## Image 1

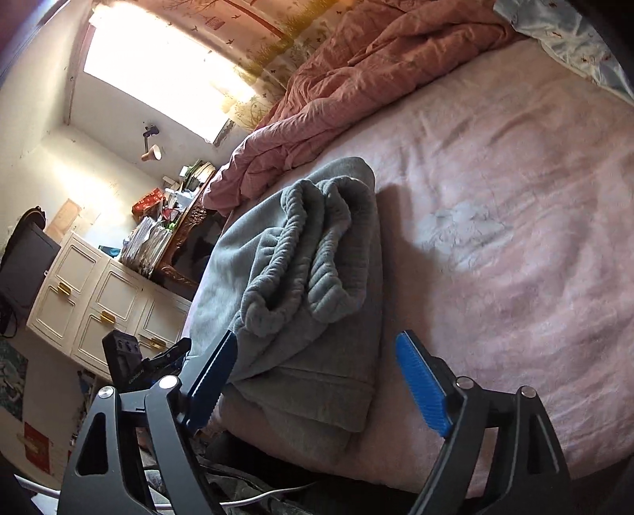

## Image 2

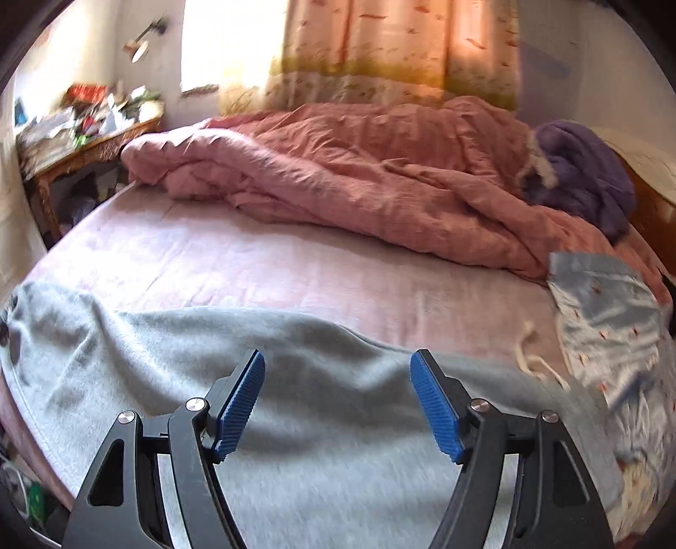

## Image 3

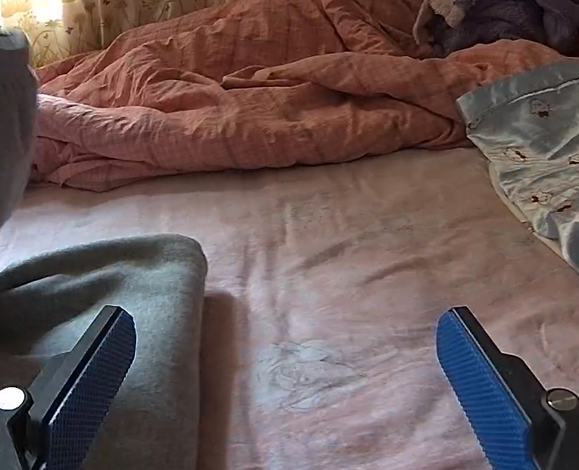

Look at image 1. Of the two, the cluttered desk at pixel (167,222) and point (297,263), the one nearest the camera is point (297,263).
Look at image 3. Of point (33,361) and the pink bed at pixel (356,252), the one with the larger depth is the pink bed at pixel (356,252).
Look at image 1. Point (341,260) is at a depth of 167 millimetres.
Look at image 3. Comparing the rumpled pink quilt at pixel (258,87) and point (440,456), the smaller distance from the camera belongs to point (440,456).
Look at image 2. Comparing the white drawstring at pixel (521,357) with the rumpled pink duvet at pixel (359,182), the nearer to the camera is the white drawstring.
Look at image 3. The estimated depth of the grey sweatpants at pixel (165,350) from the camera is 253 millimetres.
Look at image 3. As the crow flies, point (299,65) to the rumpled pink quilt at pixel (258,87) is 73 millimetres.
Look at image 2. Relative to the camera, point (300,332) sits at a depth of 189 millimetres.
